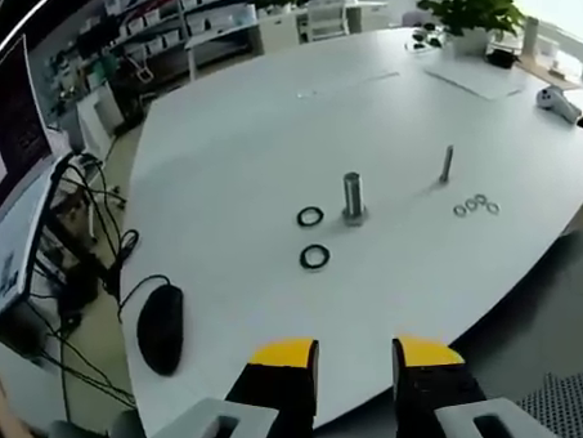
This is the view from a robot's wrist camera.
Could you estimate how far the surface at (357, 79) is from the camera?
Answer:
64.8 cm
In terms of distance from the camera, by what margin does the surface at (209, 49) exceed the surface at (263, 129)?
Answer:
370.5 cm
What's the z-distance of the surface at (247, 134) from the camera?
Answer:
55.1 cm
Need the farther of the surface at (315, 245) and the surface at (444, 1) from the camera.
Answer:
the surface at (444, 1)
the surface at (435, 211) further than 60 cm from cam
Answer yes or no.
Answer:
no
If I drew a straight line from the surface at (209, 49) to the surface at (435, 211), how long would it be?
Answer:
535.4 cm
